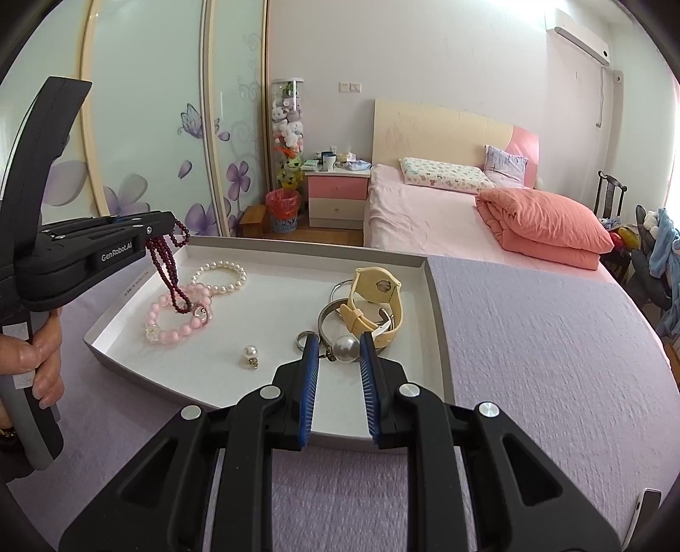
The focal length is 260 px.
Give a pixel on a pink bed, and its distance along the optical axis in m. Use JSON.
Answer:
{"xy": [446, 212], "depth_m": 1.265}

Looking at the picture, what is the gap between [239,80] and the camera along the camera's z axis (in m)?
1.31

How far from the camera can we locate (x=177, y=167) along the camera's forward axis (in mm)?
1015

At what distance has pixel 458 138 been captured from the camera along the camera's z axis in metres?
1.72

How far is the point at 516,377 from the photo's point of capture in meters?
0.19

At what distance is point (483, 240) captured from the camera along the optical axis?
104.9 cm

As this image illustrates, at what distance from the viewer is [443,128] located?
66.92 inches

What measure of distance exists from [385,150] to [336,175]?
48.0 centimetres

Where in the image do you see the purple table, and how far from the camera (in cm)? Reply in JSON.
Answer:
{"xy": [531, 361], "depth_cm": 20.1}

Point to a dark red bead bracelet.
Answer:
[168, 272]

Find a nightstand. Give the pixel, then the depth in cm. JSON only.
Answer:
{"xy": [336, 200], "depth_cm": 188.0}

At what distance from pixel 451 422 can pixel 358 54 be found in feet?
7.46

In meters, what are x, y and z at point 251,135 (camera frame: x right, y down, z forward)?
(-0.650, -1.048, 1.671)

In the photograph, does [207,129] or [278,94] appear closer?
[207,129]

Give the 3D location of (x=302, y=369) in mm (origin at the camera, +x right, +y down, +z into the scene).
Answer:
(-13, 34, 91)

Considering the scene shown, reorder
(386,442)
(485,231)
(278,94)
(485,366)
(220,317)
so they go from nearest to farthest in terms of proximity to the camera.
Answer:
(386,442) < (485,366) < (220,317) < (485,231) < (278,94)

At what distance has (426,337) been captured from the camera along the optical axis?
0.23m

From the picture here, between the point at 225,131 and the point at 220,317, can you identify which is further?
the point at 225,131

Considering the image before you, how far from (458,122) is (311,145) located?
1216 millimetres

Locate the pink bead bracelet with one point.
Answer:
[179,323]

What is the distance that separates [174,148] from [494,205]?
164.4 cm

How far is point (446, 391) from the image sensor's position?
159 mm

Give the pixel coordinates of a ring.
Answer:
(303,340)
